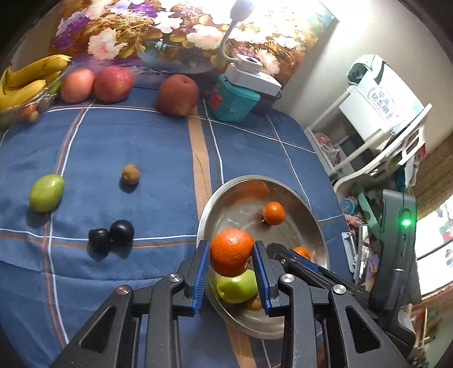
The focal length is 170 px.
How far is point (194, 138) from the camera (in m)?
0.270
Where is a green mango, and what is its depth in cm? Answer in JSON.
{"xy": [235, 290], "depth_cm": 16.4}
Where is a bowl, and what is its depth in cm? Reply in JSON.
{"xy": [236, 205], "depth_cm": 25.1}
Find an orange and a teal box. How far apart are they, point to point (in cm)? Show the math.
Orange: at (232, 245), depth ≈ 11.7 cm
Teal box: at (232, 102), depth ≈ 29.8 cm
Offset across the image ≈ 21.7 cm
Depth offset = 29.8 - 11.7 = 18.1 cm
Total distance = √(offset across the image² + depth offset²) = √(21.7² + 18.1²) = 28.3 cm
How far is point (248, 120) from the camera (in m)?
0.391
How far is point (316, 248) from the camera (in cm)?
27.5
